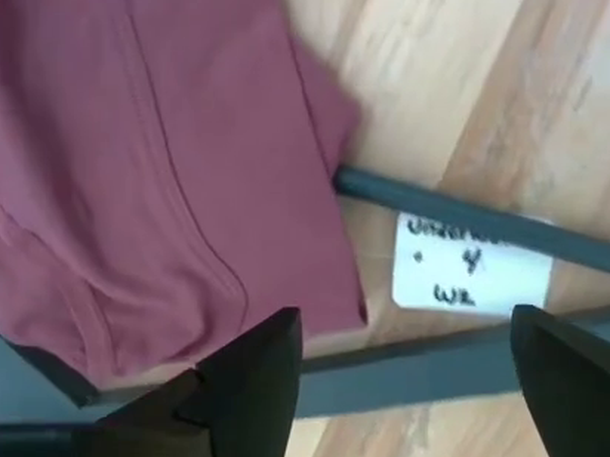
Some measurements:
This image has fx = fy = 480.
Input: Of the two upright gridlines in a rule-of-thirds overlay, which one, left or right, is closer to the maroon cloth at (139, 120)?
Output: Left.
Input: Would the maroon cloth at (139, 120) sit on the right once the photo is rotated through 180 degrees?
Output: Yes.
